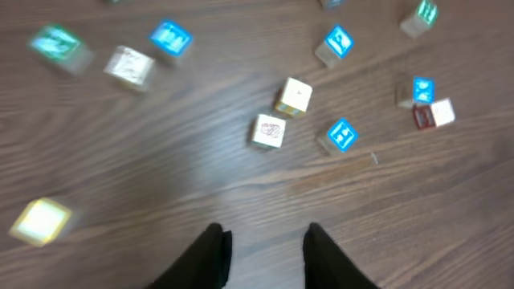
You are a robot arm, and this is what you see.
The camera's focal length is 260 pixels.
remaining stroke from the fingertips to the pale cube located at (269,131) (centimeters): 19
the blue-faced cube located at (341,134) side-to-side offset from the gripper axis (centimeters): right 10
lateral correction for the pale cube located at (269,131): right
the yellow cube located at (38,221) side-to-side offset from the gripper axis (centimeters): left 19
